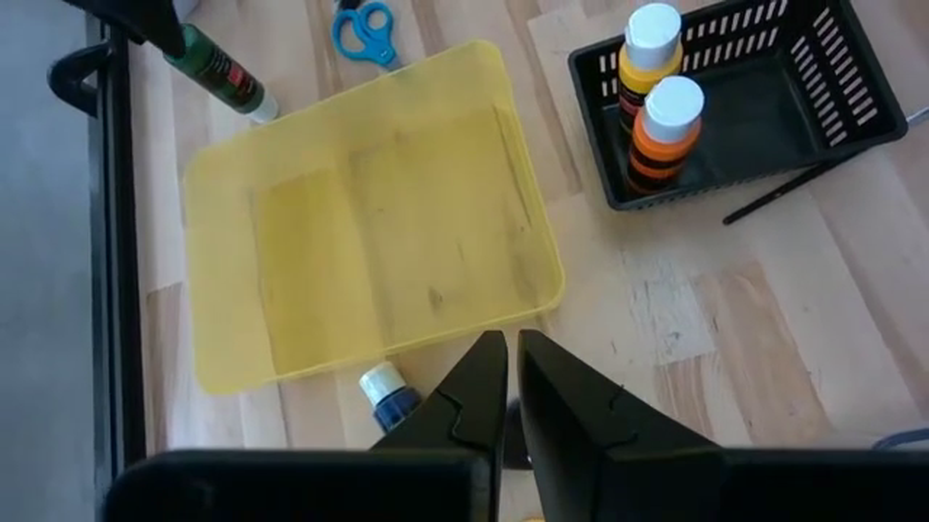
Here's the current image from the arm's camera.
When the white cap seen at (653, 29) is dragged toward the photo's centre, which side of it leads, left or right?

Left.

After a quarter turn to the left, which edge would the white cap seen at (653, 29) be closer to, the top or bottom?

Top.

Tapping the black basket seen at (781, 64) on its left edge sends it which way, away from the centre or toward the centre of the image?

Away from the centre.

